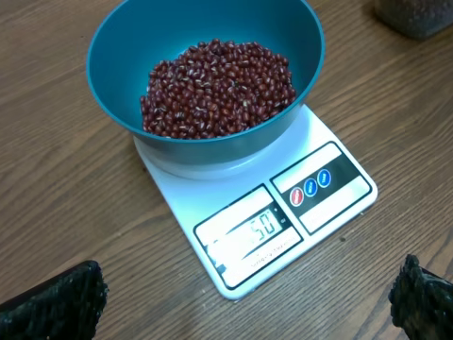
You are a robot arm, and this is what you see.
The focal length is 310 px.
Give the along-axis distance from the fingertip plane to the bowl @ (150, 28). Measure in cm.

Around 21.7 cm.

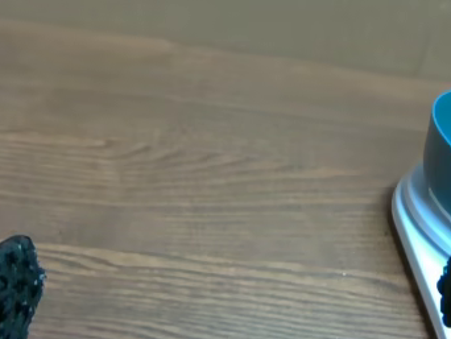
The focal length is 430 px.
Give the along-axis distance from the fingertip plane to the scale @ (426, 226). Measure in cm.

Around 17.5 cm.

